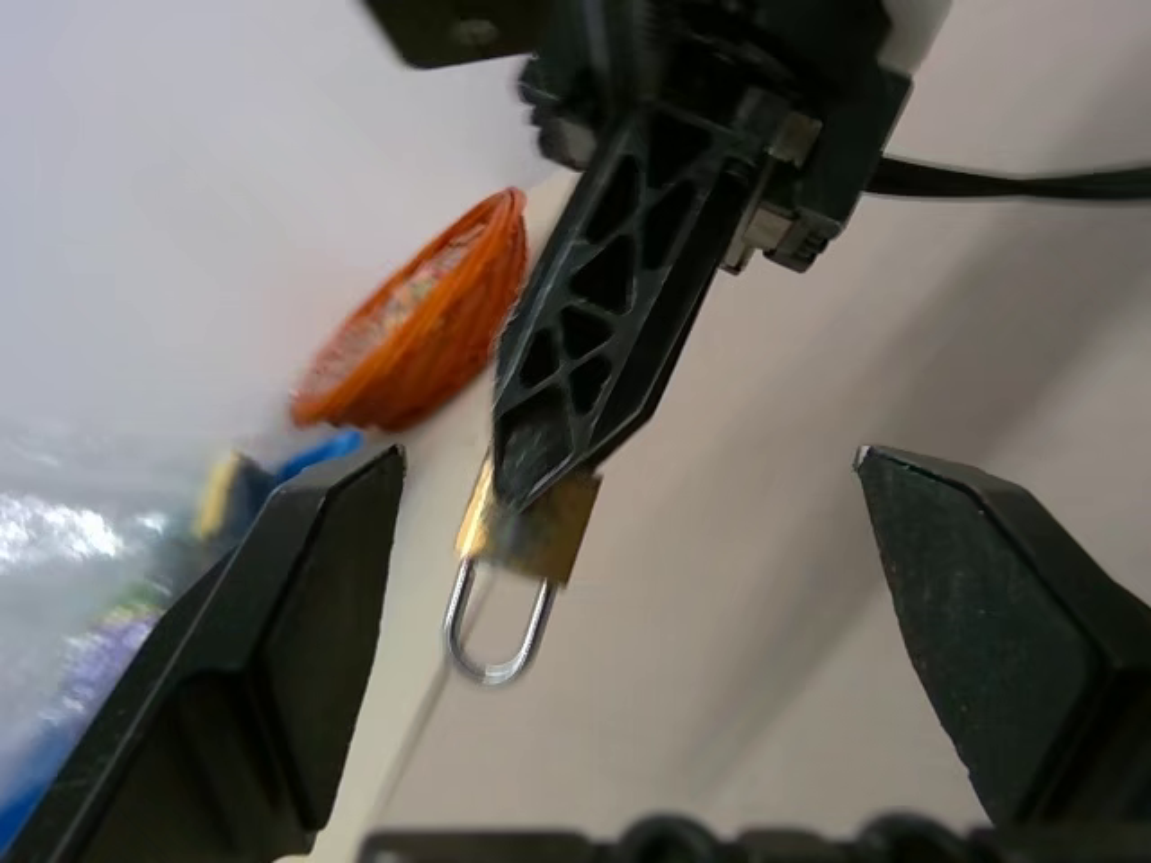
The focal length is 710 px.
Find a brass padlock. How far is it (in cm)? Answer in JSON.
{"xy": [533, 543], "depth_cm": 12.4}
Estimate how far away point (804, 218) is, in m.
0.120
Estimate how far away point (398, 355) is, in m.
0.489
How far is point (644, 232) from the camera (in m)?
0.114
